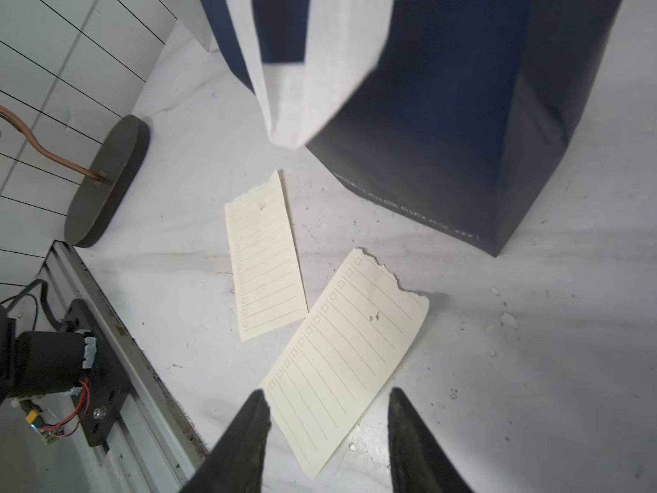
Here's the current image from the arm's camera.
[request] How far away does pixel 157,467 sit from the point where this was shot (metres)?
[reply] About 0.248 metres
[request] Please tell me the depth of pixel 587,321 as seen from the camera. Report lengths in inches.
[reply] About 5.3 inches
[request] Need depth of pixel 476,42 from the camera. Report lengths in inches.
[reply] About 2.4 inches
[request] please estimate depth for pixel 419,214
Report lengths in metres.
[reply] About 0.167 metres
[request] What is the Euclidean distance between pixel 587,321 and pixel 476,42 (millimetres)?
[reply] About 140 millimetres
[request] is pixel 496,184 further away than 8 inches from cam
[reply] Nope
